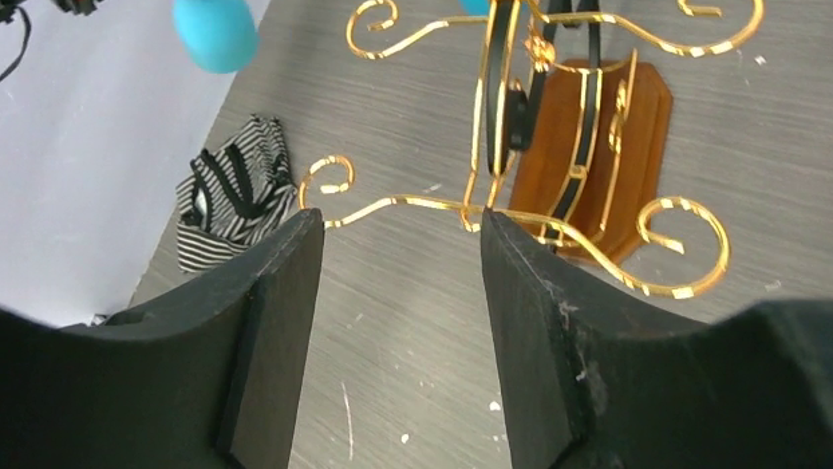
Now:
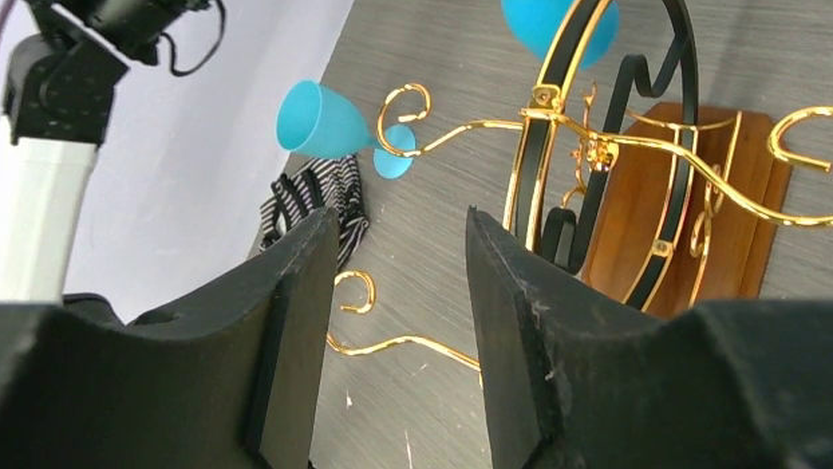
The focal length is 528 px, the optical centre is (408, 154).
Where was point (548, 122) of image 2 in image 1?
[513, 0]
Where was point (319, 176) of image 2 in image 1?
[243, 150]
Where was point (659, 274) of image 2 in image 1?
[576, 192]
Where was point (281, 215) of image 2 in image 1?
[201, 192]
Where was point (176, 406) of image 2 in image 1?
on the gripper
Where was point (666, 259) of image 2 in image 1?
[581, 180]
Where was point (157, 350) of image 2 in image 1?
on the gripper
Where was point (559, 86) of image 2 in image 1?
out of view
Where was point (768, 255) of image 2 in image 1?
[658, 172]
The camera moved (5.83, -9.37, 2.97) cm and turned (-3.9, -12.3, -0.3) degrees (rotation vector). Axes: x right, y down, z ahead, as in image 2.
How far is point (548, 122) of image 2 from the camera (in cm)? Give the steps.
Same point in image 1: (513, 0)
Lens distortion: small
Without the rotation = (513, 0) rotated by (3.9, 12.3, 0.3) degrees = (643, -52)
Disparity in y = -52 − 122 = -174 px
Pixels from centre = -52 − 154 = -206 px
Depth = (focal length × move down − pixels from centre × move ahead) / disparity = (528 × (-9.37) − (-206) × 2.97) / (-174) = (-4947.36 − (-611.82)) / (-174) = -4335.54 / (-174) = 24.9 cm
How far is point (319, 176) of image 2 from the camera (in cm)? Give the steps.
Same point in image 1: (243, 150)
Lens distortion: small
Without the rotation = (243, 150) rotated by (3.9, 12.3, 0.3) degrees = (361, 114)
Disparity in y = 114 − 176 = -62 px
Pixels from centre = 114 − 154 = -40 px
Depth = (focal length × move down − pixels from centre × move ahead) / disparity = (528 × (-9.37) − (-40) × 2.97) / (-62) = (-4947.36 − (-118.8)) / (-62) = -4828.56 / (-62) = 77.9 cm
